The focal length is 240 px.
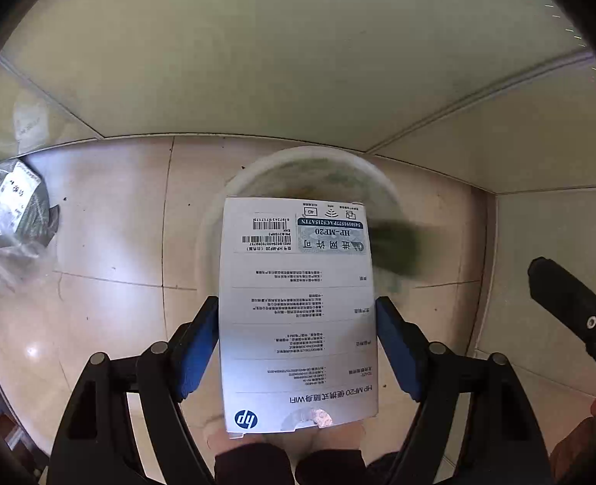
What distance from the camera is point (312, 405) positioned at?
86 millimetres

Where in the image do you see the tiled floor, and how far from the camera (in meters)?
(113, 229), 0.256 meters

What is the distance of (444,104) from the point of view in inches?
6.47

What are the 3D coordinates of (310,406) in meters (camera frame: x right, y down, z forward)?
(0.005, 0.071, 0.085)

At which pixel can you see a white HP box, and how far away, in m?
[298,310], 0.097 m

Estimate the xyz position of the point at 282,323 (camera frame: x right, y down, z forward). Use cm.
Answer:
(-0.6, 3.4, 9.5)

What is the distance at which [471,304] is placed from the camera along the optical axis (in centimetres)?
39.1

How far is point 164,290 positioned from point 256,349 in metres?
0.250

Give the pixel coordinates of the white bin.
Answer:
(252, 175)

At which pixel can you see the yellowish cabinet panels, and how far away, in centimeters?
(260, 68), 14.8 centimeters

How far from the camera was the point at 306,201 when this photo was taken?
114mm

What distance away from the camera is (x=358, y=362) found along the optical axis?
3.72 inches

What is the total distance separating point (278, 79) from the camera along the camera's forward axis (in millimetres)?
166

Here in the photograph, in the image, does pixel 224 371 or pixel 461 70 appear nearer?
pixel 224 371

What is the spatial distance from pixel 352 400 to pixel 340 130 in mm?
262

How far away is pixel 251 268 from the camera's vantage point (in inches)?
3.93

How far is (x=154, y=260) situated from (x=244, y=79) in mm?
244

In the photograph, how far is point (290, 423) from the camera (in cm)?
8.0

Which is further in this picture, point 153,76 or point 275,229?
point 153,76

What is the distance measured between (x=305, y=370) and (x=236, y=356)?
0.029 metres
